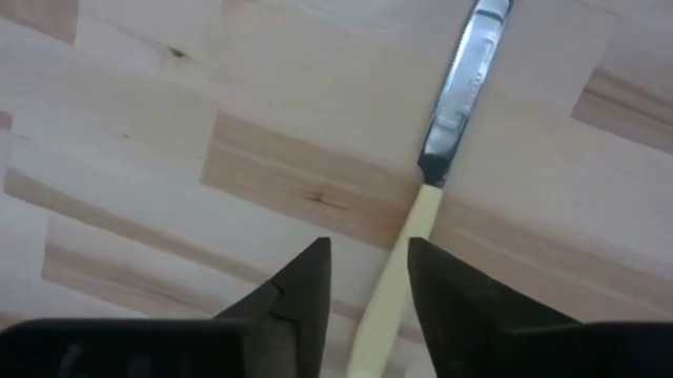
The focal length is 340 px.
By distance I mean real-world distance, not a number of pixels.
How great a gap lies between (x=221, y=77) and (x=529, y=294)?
17.8 centimetres

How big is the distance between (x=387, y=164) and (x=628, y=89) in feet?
0.336

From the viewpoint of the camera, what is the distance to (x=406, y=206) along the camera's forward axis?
15.9 cm

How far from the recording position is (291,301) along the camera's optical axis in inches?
2.52

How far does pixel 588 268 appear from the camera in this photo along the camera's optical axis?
15.8cm

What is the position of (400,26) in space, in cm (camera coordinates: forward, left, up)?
(14.1, -2.6, 6.8)

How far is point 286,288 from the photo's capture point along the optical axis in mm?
69

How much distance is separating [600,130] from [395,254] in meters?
0.103

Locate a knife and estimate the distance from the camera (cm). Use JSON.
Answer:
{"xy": [462, 85], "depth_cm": 14.4}

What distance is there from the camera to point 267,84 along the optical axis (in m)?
0.152

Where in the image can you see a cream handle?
(405, 252)

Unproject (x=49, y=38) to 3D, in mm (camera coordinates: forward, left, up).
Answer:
(156, 133, 71)

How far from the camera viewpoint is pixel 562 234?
155mm

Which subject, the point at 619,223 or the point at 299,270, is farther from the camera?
the point at 619,223

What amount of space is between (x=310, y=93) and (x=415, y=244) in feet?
0.281

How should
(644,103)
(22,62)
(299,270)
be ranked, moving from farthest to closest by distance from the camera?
1. (22,62)
2. (644,103)
3. (299,270)

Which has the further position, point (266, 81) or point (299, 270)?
point (266, 81)

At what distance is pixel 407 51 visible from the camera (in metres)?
0.143

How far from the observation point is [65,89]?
6.36 inches
